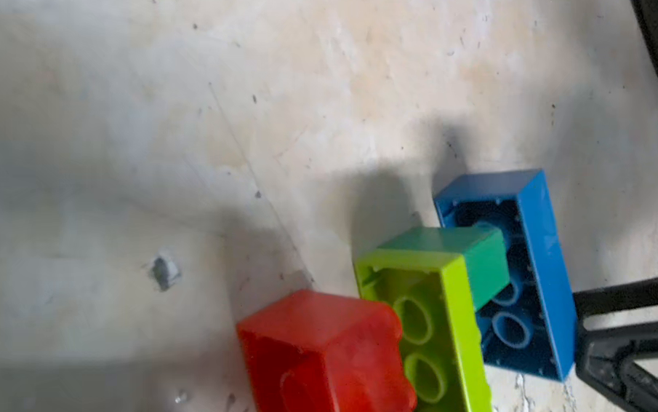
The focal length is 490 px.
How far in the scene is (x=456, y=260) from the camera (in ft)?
0.390

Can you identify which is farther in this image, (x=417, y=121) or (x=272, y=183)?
(x=417, y=121)

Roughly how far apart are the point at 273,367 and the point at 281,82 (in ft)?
0.208

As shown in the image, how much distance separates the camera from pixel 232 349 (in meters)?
0.116

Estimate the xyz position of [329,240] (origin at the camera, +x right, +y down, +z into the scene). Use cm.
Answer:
(0.1, 0.8, 13.3)

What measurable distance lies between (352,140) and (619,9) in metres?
0.256

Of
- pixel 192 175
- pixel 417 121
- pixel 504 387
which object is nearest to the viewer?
pixel 192 175

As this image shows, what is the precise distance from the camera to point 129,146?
0.102 meters

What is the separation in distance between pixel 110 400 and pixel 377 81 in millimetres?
100

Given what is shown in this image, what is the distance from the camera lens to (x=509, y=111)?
0.194 metres

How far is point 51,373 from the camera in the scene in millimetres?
94

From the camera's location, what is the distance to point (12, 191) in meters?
0.091

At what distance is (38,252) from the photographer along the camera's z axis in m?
0.093

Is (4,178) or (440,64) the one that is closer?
(4,178)

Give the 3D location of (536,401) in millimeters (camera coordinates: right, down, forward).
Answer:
(89, 77, 202)

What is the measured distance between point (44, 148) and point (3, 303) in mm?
26

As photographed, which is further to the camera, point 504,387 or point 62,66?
point 504,387

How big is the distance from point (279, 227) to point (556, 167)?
6.15 inches

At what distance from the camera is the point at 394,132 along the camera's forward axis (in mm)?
150

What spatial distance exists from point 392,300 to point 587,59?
200mm

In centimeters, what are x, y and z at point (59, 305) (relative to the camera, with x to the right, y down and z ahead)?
(-4.7, 1.6, 9.5)

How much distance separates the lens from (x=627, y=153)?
28.8 centimetres

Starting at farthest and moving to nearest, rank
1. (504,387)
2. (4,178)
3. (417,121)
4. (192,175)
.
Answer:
(504,387) → (417,121) → (192,175) → (4,178)
